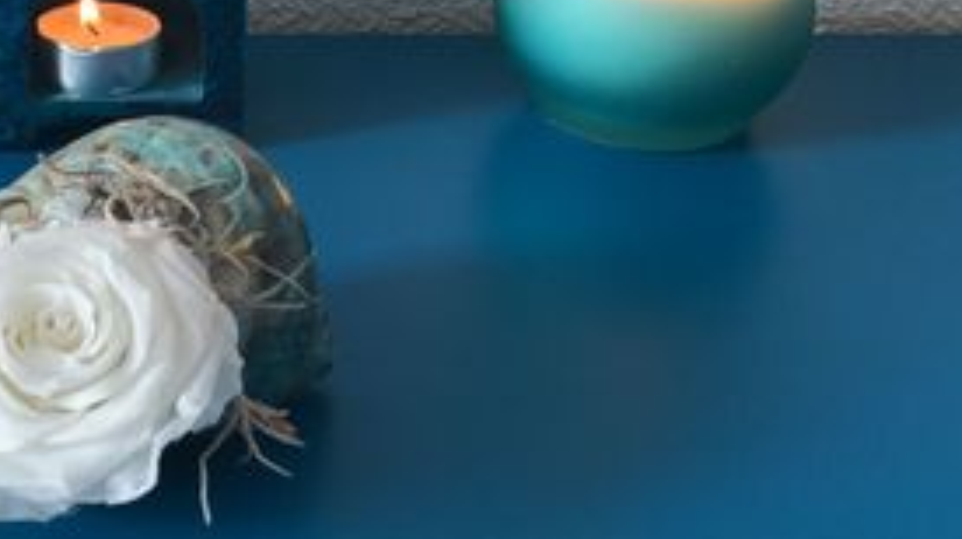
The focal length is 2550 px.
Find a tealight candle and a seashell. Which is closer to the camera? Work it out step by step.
Tealight candle: pixel (103, 47), depth ~ 80.6 cm
Seashell: pixel (187, 204), depth ~ 64.3 cm
Compare the depths: 64.3 < 80.6
Answer: seashell
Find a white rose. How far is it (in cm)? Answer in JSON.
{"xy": [54, 369], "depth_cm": 59.5}
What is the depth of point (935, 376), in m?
0.689
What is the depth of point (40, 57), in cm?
82.0
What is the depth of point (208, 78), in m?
0.813
